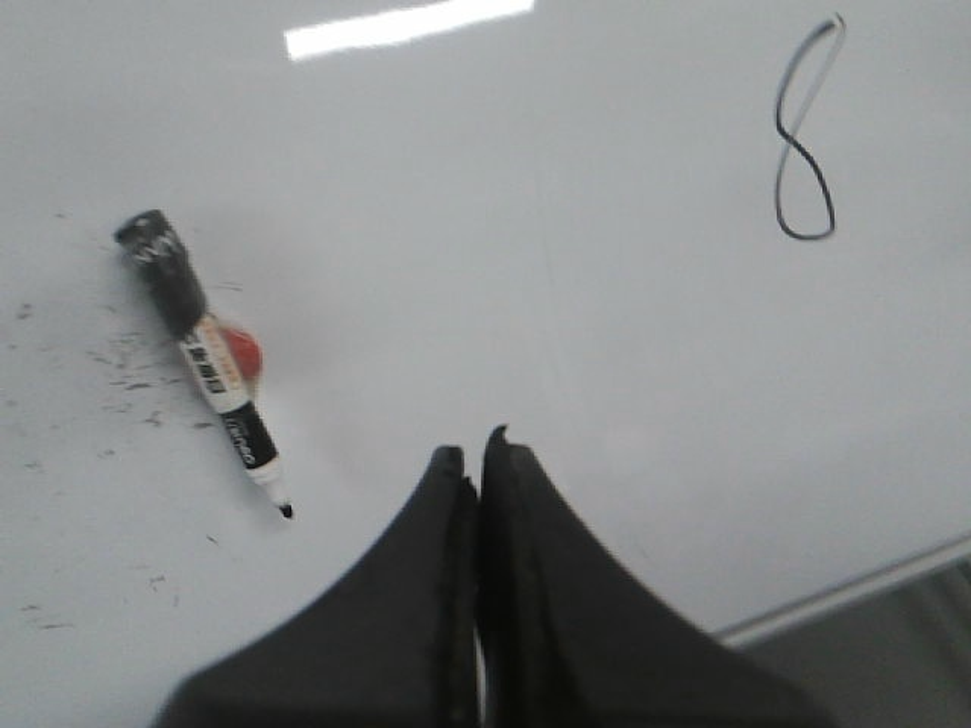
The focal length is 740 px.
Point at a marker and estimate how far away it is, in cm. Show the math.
Pixel: (160, 257)
Endpoints: (136, 218), (282, 479)
Size in the image = sqrt((282 - 136)**2 + (479 - 218)**2) = 299 px
Actual size ~ 12.1 cm
Depth = focal length * actual size / size in the image = 740 * 12.1 / 299 = 29.9 cm
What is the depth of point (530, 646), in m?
0.074
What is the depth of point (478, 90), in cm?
31.7
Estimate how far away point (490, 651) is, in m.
0.102
